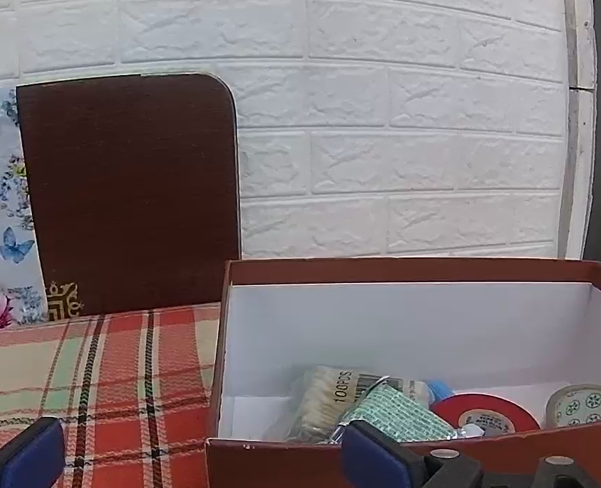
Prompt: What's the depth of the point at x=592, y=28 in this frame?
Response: 60.7 centimeters

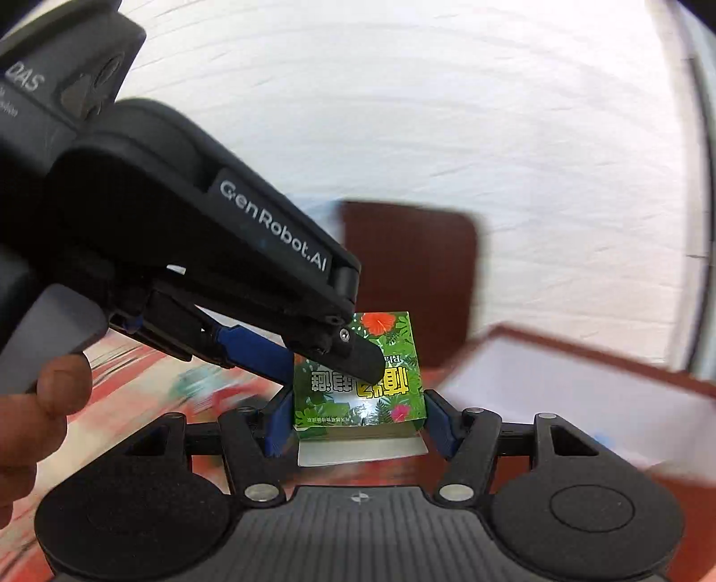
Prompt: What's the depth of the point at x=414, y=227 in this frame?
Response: 44.0 centimeters

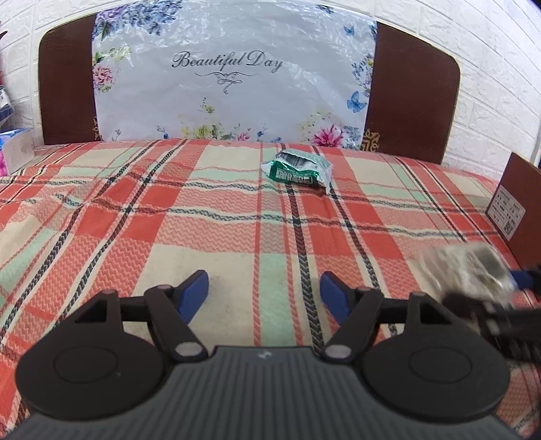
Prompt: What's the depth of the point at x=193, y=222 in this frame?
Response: 19.2 centimeters

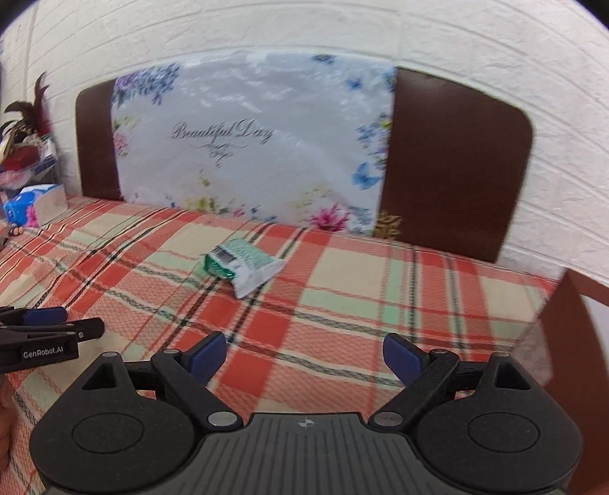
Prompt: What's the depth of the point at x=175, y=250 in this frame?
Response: 30.7 centimeters

